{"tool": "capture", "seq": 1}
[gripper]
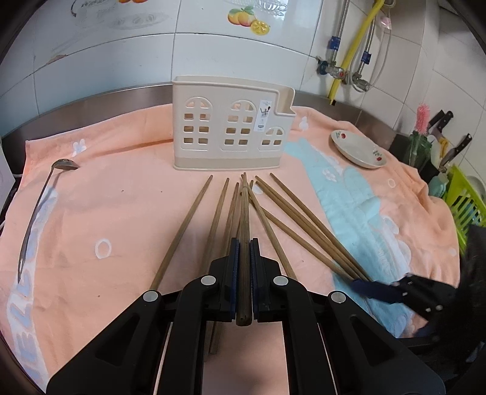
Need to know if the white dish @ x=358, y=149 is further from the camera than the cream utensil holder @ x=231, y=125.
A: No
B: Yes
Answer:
B
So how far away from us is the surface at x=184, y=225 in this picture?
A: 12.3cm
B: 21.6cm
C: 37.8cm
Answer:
B
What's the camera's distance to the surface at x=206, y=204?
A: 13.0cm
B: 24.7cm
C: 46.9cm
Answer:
B
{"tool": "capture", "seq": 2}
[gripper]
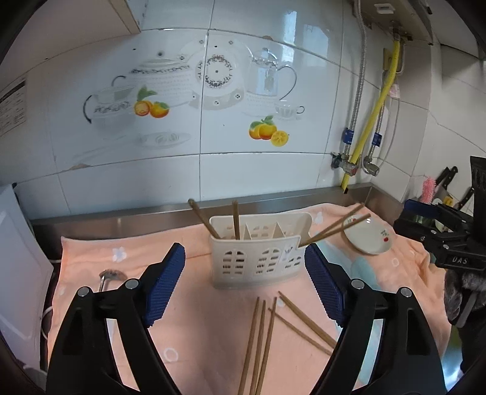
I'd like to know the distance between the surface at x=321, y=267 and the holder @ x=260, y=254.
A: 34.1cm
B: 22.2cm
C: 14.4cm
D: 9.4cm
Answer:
B
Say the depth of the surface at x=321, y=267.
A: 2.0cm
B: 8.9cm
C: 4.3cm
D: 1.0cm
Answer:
B
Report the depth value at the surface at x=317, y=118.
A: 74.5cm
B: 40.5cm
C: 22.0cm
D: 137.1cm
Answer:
B
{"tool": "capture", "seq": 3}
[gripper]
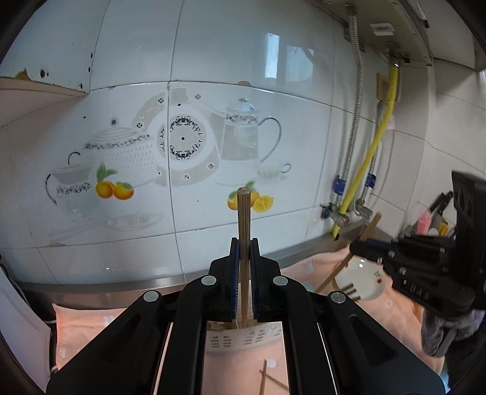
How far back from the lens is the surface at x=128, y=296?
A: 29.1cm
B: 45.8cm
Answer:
A
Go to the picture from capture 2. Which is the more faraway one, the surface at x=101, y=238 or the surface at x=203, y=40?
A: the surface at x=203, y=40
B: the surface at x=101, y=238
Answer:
B
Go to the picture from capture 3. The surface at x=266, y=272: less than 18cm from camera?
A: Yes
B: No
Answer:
A
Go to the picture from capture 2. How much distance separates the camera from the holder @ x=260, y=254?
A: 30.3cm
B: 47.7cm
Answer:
A
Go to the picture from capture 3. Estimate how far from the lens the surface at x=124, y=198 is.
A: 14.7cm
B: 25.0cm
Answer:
B
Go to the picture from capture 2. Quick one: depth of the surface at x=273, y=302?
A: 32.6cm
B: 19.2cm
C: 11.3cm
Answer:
A
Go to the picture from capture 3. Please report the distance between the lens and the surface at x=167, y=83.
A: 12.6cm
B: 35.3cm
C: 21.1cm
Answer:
C
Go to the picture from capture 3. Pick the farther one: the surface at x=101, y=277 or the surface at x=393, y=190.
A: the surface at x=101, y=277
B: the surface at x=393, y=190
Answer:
B
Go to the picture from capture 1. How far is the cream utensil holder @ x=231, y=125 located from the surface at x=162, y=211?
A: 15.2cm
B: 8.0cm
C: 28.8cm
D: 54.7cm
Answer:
A
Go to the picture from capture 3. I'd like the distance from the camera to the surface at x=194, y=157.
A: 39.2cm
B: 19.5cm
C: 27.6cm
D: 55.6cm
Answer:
C
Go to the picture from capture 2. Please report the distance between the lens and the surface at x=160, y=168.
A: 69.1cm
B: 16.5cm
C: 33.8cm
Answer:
C
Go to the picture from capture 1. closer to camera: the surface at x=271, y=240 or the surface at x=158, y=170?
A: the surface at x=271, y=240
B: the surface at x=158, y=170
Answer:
A
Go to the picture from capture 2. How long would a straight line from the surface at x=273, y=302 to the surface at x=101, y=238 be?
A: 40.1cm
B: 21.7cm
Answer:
A
